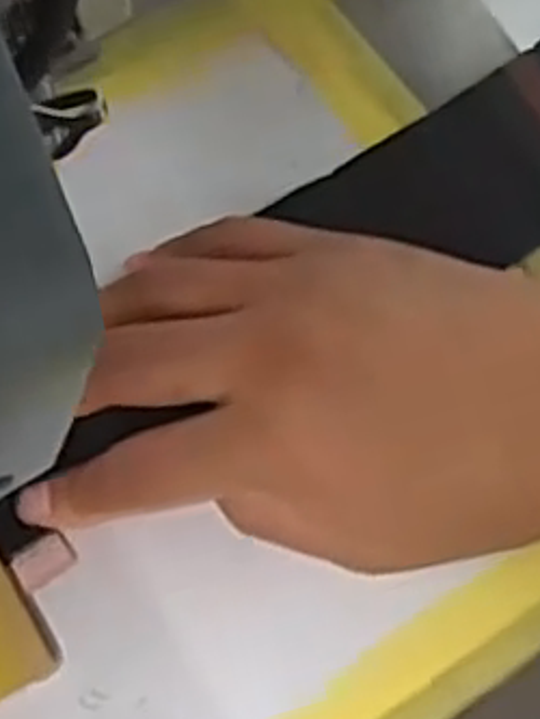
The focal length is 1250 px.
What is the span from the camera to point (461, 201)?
14.72 inches

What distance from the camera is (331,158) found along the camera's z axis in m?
0.383

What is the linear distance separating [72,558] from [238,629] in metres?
0.048

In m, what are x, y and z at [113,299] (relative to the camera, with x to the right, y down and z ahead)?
(-0.041, -0.016, 0.327)

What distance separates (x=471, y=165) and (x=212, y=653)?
6.33 inches

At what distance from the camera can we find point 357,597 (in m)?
0.339

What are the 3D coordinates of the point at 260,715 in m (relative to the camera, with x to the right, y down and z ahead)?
(-0.002, 0.089, 0.328)

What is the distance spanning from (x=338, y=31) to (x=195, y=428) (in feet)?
0.530

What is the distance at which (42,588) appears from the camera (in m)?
0.337

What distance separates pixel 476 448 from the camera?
0.290 metres

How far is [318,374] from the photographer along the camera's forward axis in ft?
0.961

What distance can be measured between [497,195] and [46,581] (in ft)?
0.560

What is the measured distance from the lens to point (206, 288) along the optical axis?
322mm

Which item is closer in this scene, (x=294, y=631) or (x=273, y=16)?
(x=294, y=631)

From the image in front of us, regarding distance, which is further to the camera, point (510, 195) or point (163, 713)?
point (510, 195)

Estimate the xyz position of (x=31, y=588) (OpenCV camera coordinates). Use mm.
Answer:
(-62, 59, 337)

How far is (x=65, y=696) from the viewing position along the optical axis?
0.326m

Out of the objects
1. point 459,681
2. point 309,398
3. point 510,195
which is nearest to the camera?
point 309,398

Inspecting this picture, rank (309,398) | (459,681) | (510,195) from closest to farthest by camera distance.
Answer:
(309,398) → (459,681) → (510,195)

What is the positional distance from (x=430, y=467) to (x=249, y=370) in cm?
4.8

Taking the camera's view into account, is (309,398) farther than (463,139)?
No

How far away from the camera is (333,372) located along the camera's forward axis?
29.2 cm

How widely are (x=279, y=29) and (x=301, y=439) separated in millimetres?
167
